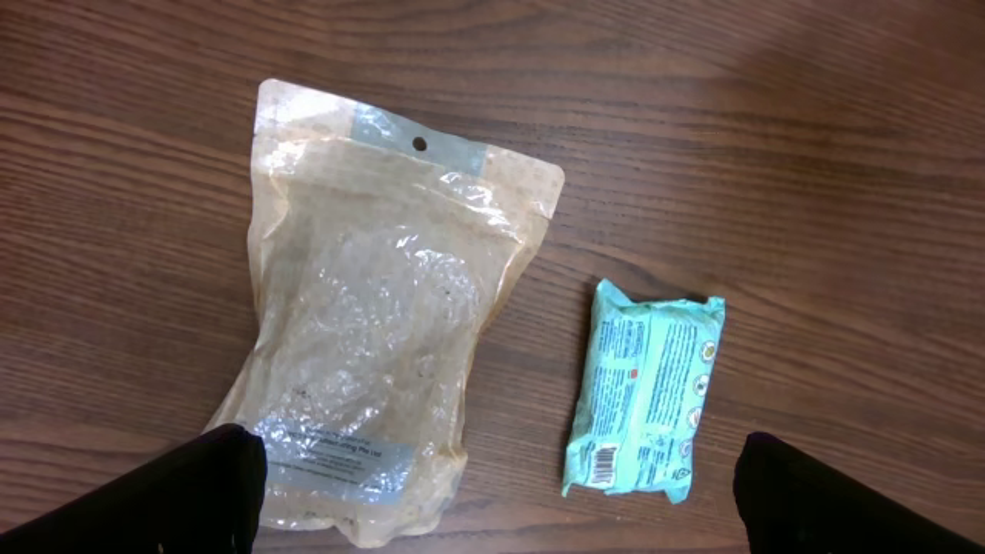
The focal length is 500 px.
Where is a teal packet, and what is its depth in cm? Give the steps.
Location: (645, 391)
Opposite edges: (625, 493), (660, 301)
Size in the image = √((660 - 625)² + (493 - 301)²) = 195 px
Real size ≈ 11.7 cm
Depth = focal length × real size / size in the image = 500 × 11.7 / 195 = 30.0 cm
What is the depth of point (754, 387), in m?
0.32
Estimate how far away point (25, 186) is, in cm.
25.2
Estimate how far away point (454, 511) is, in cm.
29.7
